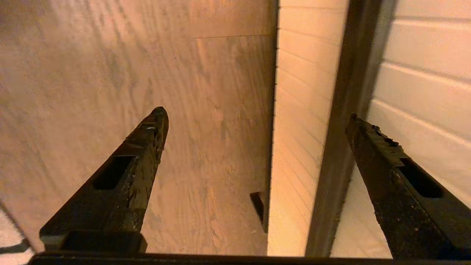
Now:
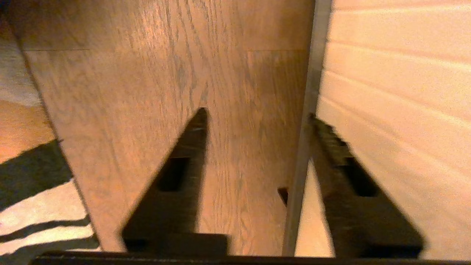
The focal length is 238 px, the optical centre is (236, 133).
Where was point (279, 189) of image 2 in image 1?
[251, 194]
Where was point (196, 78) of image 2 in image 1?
[135, 74]
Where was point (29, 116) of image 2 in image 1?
out of view
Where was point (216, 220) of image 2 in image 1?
[182, 230]
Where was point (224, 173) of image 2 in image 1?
[185, 181]
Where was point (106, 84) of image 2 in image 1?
[17, 86]
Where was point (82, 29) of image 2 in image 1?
out of view
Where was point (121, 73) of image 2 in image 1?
[34, 71]
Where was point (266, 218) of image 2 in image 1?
[239, 224]
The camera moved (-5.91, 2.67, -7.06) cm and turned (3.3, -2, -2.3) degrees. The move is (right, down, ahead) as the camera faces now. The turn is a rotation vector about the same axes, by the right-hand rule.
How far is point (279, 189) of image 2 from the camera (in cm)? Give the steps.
Same point in image 1: (251, 194)
Lens distortion: small
With the camera's turn undone = (251, 194) rotated by (-3.3, 2, 2.3) degrees = (257, 210)
Parallax in x = 257 − 279 = -22 px
Pixels from centre = 257 − 236 = 21 px
Depth = (focal length × move right − pixels from centre × move ahead) ÷ parallax = (238 × (-5.91) − 21 × (-7.06)) ÷ (-22) = (-1406.58 − (-148.26)) ÷ (-22) = -1258.32 ÷ (-22) = 57.2 cm
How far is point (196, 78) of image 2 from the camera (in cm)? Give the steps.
Same point in image 1: (135, 74)
Lens distortion: small
With the camera's turn undone = (135, 74) rotated by (-3.3, 2, 2.3) degrees = (148, 85)
Parallax in x = 148 − 196 = -48 px
Pixels from centre = 148 − 236 = -88 px
Depth = (focal length × move right − pixels from centre × move ahead) ÷ parallax = (238 × (-5.91) − (-88) × (-7.06)) ÷ (-48) = (-1406.58 − 621.28) ÷ (-48) = -2027.86 ÷ (-48) = 42.2 cm
